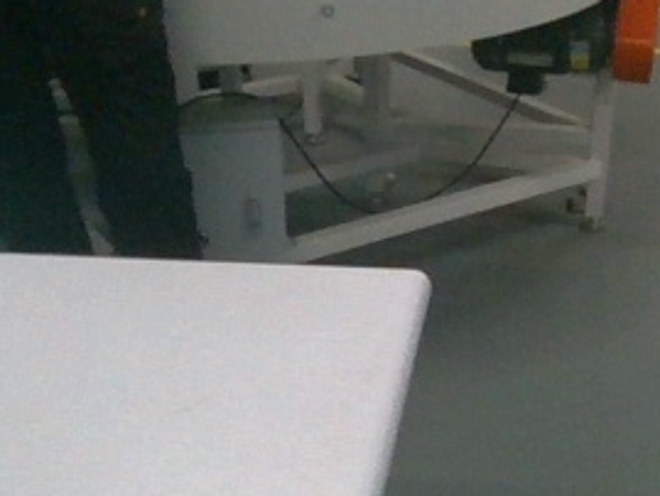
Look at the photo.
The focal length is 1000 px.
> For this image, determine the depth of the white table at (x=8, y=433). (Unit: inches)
The camera is 21.6 in from the white table at (x=8, y=433).
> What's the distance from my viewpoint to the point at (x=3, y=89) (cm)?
Depth: 147.1 cm.
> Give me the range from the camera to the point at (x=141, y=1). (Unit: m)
1.394 m.
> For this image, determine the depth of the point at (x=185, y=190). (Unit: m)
About 1.497 m.
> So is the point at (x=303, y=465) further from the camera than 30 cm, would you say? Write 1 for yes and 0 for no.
1
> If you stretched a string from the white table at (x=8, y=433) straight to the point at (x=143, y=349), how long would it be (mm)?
95 mm
